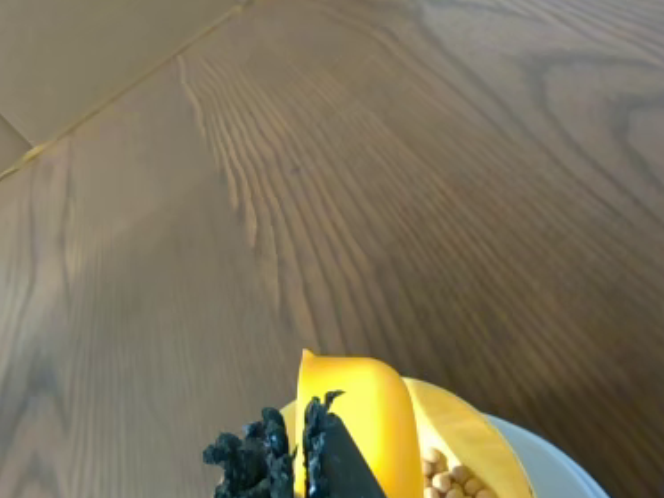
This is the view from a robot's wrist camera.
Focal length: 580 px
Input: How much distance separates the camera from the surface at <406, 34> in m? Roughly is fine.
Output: 0.56 m
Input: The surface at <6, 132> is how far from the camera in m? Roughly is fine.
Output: 0.81 m
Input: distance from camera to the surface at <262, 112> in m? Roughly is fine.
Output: 0.59 m
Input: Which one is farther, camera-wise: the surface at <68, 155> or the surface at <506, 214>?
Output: the surface at <68, 155>
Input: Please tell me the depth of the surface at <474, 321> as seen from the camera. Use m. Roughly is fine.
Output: 0.32 m
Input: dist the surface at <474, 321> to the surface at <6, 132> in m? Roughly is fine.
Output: 0.78 m
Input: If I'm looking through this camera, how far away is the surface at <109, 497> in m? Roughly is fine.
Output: 0.35 m
